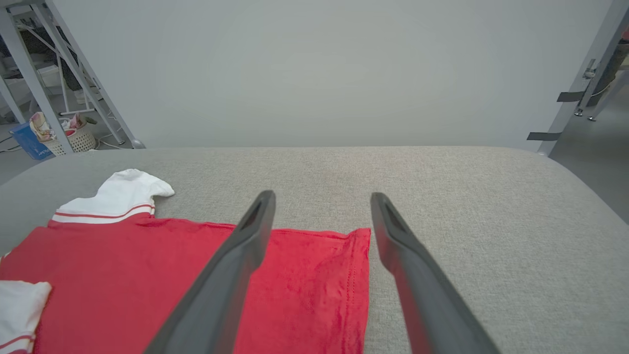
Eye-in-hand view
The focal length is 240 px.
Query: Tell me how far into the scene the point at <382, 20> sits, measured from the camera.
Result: 45.9 centimetres
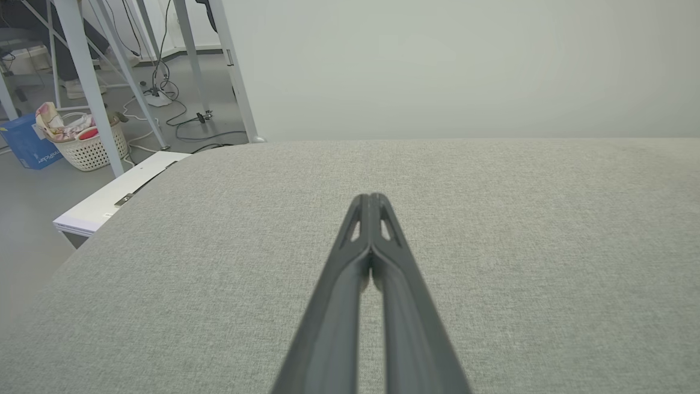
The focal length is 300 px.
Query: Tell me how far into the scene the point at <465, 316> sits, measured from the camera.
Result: 22.1 centimetres
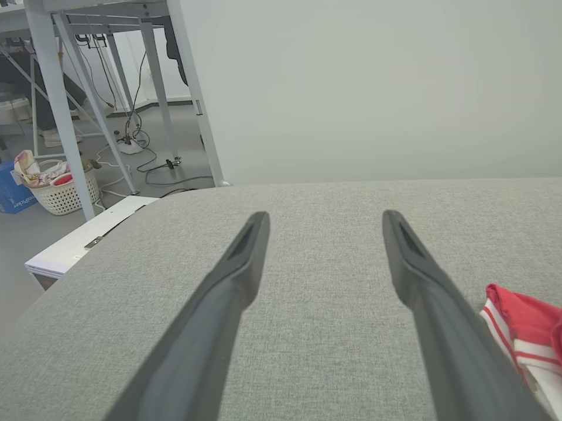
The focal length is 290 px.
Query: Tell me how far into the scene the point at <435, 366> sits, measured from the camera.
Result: 6.1 centimetres
